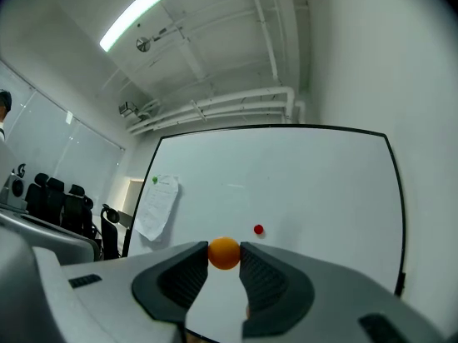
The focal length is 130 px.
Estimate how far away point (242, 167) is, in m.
0.471
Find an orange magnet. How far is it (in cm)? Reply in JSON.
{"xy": [225, 253], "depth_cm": 9.2}
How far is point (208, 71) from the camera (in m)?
1.767
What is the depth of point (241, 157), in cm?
48.7
